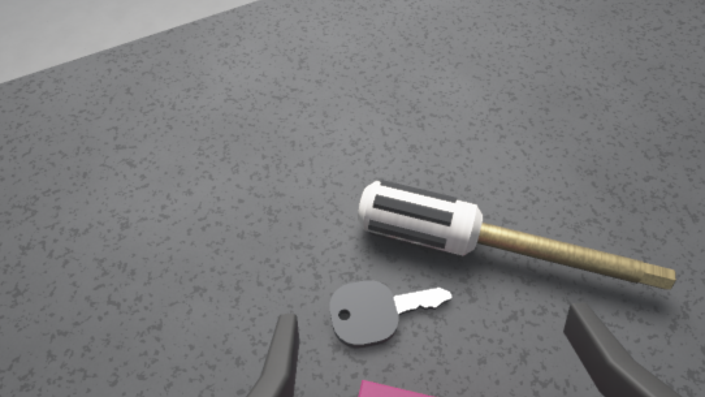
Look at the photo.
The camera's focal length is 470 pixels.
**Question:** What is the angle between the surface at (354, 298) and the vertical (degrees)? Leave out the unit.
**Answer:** 90

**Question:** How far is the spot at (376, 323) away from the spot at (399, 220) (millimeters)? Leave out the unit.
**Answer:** 35

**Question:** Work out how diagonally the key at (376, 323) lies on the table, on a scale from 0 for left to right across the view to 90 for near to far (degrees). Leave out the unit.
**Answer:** 11

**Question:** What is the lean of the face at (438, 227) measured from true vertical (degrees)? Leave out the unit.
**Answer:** 36

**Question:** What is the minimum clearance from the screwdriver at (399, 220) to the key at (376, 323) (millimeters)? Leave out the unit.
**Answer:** 13

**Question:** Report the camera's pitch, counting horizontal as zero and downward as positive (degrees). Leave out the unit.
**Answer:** 52

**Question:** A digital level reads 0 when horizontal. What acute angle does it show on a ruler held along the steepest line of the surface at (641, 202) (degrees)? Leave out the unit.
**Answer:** 0

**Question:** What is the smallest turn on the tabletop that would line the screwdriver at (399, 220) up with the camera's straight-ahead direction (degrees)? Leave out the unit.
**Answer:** 73

